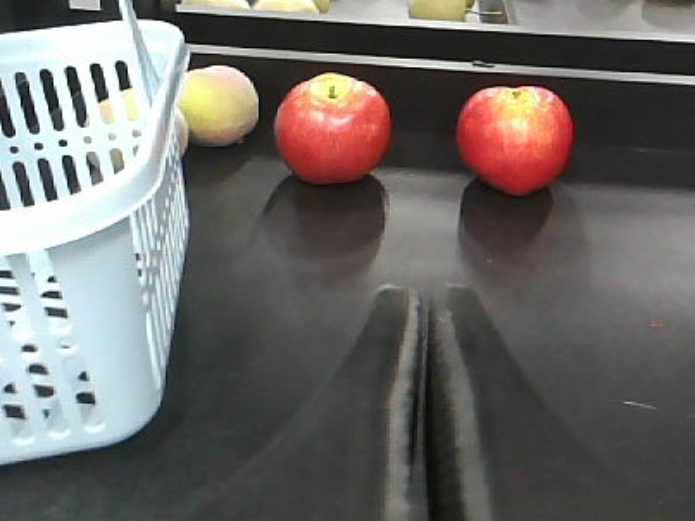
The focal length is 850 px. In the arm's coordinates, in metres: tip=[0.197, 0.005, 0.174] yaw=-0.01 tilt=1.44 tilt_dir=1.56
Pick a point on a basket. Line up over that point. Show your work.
Basket: at (23, 251)
Spot straight below the gripper: below the picture
Gap right in the picture ≈ -0.153 m
Gap up in the picture ≈ 0.194 m
Picture right, in the arm's axes = (cos(yaw), sin(yaw)) = (cos(-0.01), sin(-0.01)) = (1.000, -0.010)
Picture up, in the arm's axes = (-sin(yaw), cos(yaw)) = (0.010, 1.000)
Move = gap right × picture right + gap up × picture up = -0.153 × (1.000, -0.010) + 0.194 × (0.010, 1.000) = (-0.151, 0.196) m
New position = tip + move = (0.197, 0.005) + (-0.151, 0.196) = (0.046, 0.201) m
Distance to move = √((-0.151)² + 0.196²) = 0.247 m
Lined up before moving (within 0.02 m)? 0.247 ≥ 0.02, so no
